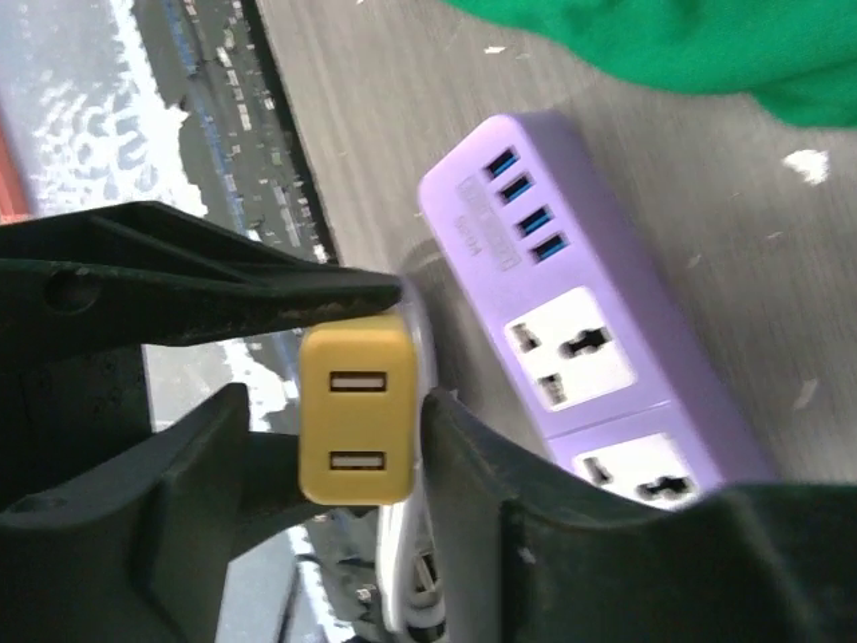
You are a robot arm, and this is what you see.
Operator: If the socket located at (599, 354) tows the yellow plug behind it, which way is the pair heading in the image, right or left?
a. left b. right
Robot: b
Operator: If horizontal pixel positions are counted from the image's right edge, is the socket's value larger or smaller than the gripper's?
a. larger b. smaller
Robot: b
Operator: Dragging the green cloth located at (820, 54) to the right in the image: toward the centre or away from the centre?
a. toward the centre b. away from the centre
Robot: b
Operator: Which vertical edge of the frame is not the closest one to the green cloth located at (820, 54), right or left?
a. right b. left
Robot: b
